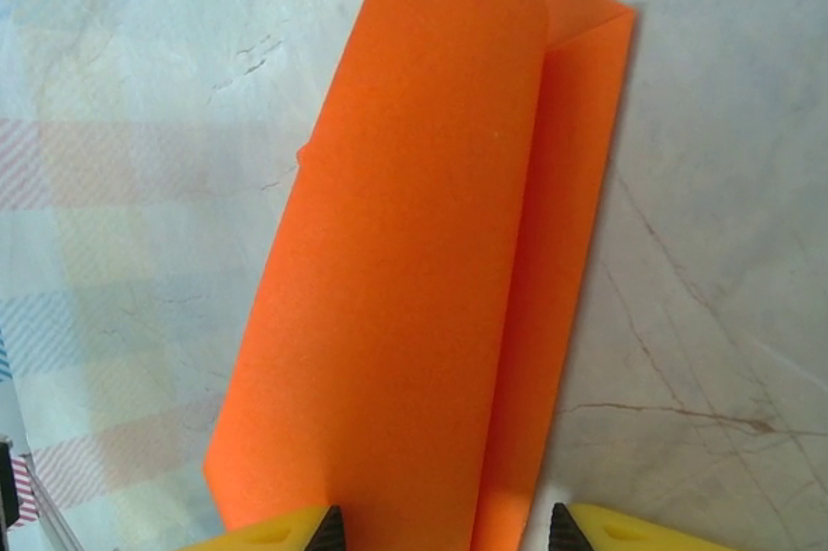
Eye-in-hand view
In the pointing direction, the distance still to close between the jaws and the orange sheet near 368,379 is 0.2 in.
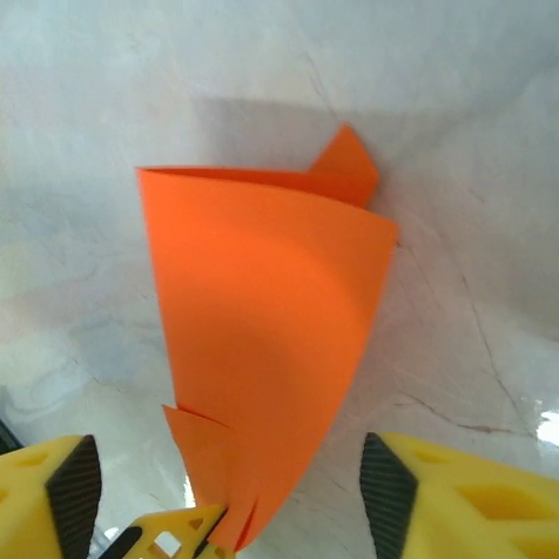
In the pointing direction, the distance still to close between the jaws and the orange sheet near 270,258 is 2.1 in.
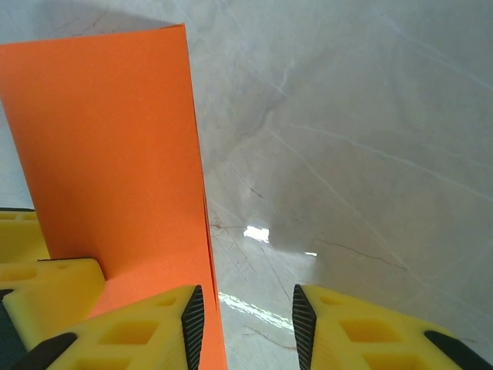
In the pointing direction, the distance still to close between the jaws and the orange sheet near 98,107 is 1.8 in.
